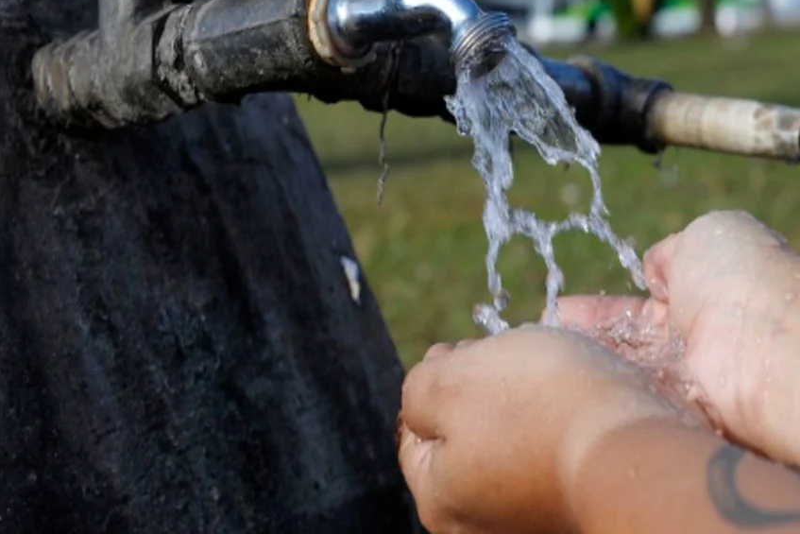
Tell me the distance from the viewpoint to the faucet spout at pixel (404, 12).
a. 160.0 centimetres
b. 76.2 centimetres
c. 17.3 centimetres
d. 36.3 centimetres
b. 76.2 centimetres
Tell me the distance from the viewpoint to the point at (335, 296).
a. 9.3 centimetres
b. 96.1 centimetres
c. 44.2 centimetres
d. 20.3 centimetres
b. 96.1 centimetres
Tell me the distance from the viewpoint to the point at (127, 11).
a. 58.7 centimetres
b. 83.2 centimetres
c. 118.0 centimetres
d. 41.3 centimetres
b. 83.2 centimetres
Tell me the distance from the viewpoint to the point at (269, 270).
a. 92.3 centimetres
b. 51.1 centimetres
a. 92.3 centimetres
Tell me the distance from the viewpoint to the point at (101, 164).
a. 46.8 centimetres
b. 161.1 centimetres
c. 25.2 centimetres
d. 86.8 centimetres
d. 86.8 centimetres
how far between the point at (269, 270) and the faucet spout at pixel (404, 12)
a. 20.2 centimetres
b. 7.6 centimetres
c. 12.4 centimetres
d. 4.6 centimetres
a. 20.2 centimetres
